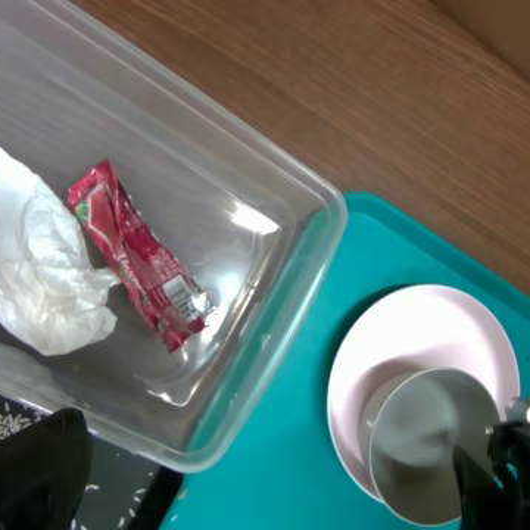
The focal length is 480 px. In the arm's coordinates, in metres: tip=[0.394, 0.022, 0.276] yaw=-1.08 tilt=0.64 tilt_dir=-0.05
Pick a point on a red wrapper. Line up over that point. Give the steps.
Red wrapper: pixel (174, 306)
Where the gripper would land: (185, 340)
Error right in the image ≈ -0.011 m
Error up in the image ≈ 0.025 m
Image right, in the arm's axes = (cos(yaw), sin(yaw)) = (cos(-1.08), sin(-1.08)) = (0.471, -0.882)
Image up, in the arm's axes = (-sin(yaw), cos(yaw)) = (0.882, 0.471)
Move = error right × image right + error up × image up = -0.011 × (0.471, -0.882) + 0.025 × (0.882, 0.471) = (0.017, 0.021) m
Goal = tip + move = (0.394, 0.022) + (0.017, 0.021) = (0.411, 0.043) m
Length of the move = √(0.017² + 0.021²) = 0.027 m
Lined up to begin with (within 0.02 m)? 0.027 ≥ 0.02, so no
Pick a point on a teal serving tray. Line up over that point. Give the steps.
Teal serving tray: pixel (278, 485)
Where the gripper would land: (185, 340)
Error right in the image ≈ 0.074 m
Error up in the image ≈ -0.113 m
Image right, in the arm's axes = (cos(yaw), sin(yaw)) = (cos(-1.08), sin(-1.08)) = (0.471, -0.882)
Image up, in the arm's axes = (-sin(yaw), cos(yaw)) = (0.882, 0.471)
Move = error right × image right + error up × image up = 0.074 × (0.471, -0.882) + (-0.113) × (0.882, 0.471) = (-0.065, -0.118) m
Goal = tip + move = (0.394, 0.022) + (-0.065, -0.118) = (0.329, -0.096) m
Length of the move = √((-0.065)² + (-0.118)²) = 0.135 m
Lined up to begin with (within 0.02 m)? 0.135 ≥ 0.02, so no
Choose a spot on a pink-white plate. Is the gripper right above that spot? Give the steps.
Pink-white plate: pixel (426, 330)
Where the gripper would land: (185, 340)
Error right in the image ≈ 0.204 m
Error up in the image ≈ 0.006 m
Image right, in the arm's axes = (cos(yaw), sin(yaw)) = (cos(-1.08), sin(-1.08)) = (0.471, -0.882)
Image up, in the arm's axes = (-sin(yaw), cos(yaw)) = (0.882, 0.471)
Move = error right × image right + error up × image up = 0.204 × (0.471, -0.882) + 0.006 × (0.882, 0.471) = (0.101, -0.177) m
Goal = tip + move = (0.394, 0.022) + (0.101, -0.177) = (0.495, -0.155) m
Length of the move = √(0.101² + (-0.177)²) = 0.204 m
Lined up (within 0.02 m)? 0.204 ≥ 0.02, so no
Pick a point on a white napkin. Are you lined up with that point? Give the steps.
White napkin: pixel (3, 256)
Where the gripper would land: (185, 340)
Error right in the image ≈ -0.111 m
Error up in the image ≈ 0.054 m
Image right, in the arm's axes = (cos(yaw), sin(yaw)) = (cos(-1.08), sin(-1.08)) = (0.471, -0.882)
Image up, in the arm's axes = (-sin(yaw), cos(yaw)) = (0.882, 0.471)
Move = error right × image right + error up × image up = -0.111 × (0.471, -0.882) + 0.054 × (0.882, 0.471) = (-0.005, 0.123) m
Goal = tip + move = (0.394, 0.022) + (-0.005, 0.123) = (0.389, 0.145) m
Length of the move = √((-0.005)² + 0.123²) = 0.123 m
Lined up (within 0.02 m)? 0.123 ≥ 0.02, so no
